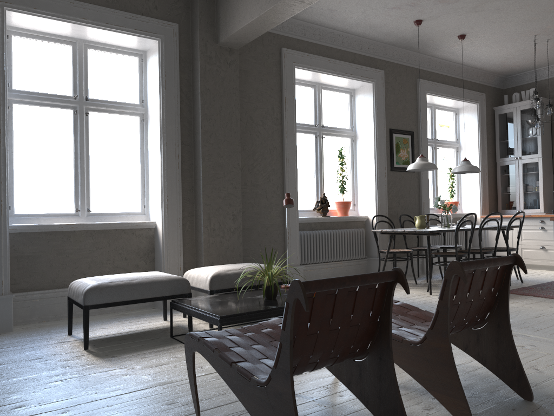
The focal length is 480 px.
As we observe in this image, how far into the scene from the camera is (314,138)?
6.63 metres

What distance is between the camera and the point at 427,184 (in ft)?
24.2

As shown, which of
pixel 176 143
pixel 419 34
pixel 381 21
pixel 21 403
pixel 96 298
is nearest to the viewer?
pixel 21 403

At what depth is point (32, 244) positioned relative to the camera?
4.41m

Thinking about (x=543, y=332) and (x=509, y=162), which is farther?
(x=509, y=162)

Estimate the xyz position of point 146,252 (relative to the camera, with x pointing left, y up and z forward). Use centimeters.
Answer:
(158, -47, 503)

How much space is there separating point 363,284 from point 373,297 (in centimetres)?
14

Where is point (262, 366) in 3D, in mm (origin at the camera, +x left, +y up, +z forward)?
(143, -646, 1957)

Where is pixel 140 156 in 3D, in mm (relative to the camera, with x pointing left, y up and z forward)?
(1703, 555, 5204)

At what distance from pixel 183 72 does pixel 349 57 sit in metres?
2.46

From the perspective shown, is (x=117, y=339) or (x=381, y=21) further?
(x=381, y=21)

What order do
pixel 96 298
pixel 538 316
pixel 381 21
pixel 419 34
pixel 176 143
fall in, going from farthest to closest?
pixel 419 34, pixel 381 21, pixel 176 143, pixel 538 316, pixel 96 298

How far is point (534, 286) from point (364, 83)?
3.45 meters

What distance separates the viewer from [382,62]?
22.6ft

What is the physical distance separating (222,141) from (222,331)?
122 inches

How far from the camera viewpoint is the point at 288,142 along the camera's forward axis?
5846mm

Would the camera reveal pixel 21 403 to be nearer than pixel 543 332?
Yes

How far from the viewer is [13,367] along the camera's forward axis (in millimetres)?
3067

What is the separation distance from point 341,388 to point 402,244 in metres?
4.70

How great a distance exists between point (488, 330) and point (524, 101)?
660 cm

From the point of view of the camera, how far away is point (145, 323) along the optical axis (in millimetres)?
4282

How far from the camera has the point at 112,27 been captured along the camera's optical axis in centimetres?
465

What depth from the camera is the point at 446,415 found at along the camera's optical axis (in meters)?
2.19
